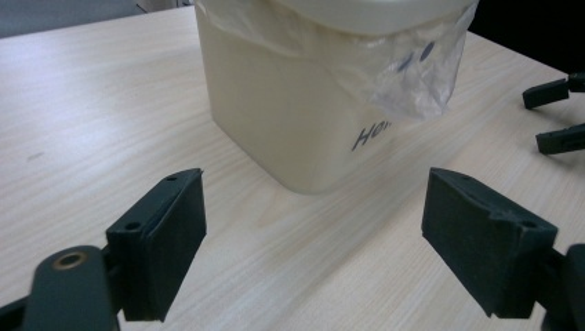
- the bin at pixel (297, 104) z distance from camera (mm): 176
- depth of pixel (94, 213) (mm): 201
- distance camera to pixel (253, 302) (mm): 177
- nearest pick (pixel (291, 229), pixel (164, 196)): pixel (164, 196)
- shallower of pixel (547, 127) and pixel (228, 214): pixel (228, 214)
- pixel (284, 156) distance from viewpoint (mm): 217
- true distance pixel (164, 196) to pixel (94, 213) (mm): 162
